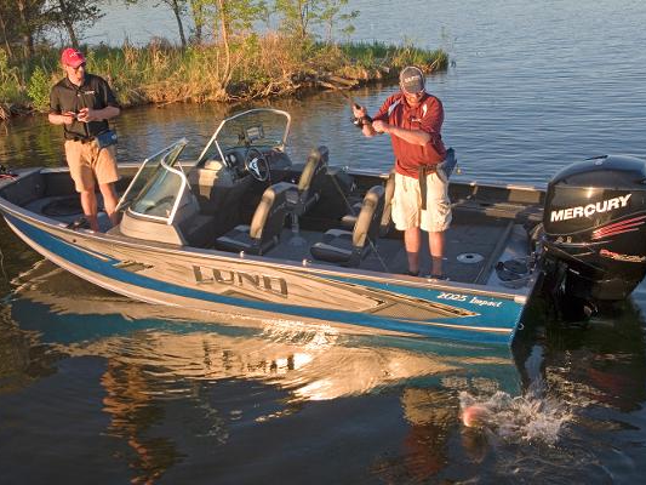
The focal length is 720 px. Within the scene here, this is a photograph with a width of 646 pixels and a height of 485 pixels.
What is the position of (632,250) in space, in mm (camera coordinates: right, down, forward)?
(2366, 60, 5534)

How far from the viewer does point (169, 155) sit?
6.90m

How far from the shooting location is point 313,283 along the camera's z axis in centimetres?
612

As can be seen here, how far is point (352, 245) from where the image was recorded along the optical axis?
6.60m

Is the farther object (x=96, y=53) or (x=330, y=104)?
(x=96, y=53)

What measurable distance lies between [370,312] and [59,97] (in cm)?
364

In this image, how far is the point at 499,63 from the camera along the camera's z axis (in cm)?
1970

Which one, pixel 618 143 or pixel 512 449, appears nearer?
pixel 512 449

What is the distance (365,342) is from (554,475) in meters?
2.18

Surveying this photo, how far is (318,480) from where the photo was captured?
465 cm

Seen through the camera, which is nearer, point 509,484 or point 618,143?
point 509,484

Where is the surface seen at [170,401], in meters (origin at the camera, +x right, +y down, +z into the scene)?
(-1.20, 1.25, 5.64)

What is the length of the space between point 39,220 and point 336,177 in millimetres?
3069

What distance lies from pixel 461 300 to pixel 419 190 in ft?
3.21

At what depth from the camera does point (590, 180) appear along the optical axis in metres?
5.64

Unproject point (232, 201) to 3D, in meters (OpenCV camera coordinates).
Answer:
(-0.94, -0.42, 7.44)

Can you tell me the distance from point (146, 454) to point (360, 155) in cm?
835

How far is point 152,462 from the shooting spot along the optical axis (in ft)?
16.2

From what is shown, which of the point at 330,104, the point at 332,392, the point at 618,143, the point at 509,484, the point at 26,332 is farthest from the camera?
the point at 330,104

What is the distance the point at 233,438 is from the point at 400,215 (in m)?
2.31

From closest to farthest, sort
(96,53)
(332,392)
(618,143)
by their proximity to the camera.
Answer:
(332,392) < (618,143) < (96,53)

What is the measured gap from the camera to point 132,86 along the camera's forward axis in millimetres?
18424

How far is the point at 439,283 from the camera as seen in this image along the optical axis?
5.65 meters
